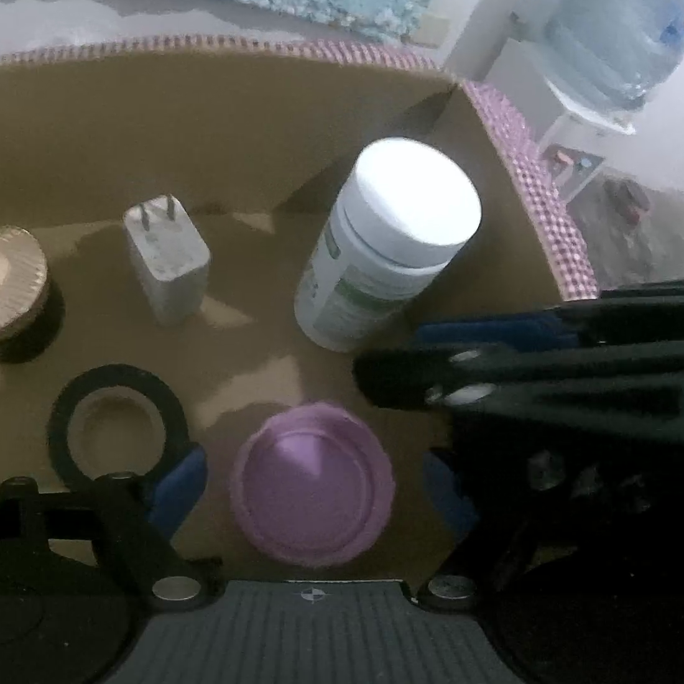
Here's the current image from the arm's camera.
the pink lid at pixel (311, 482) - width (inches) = 2.8
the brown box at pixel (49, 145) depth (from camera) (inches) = 6.9
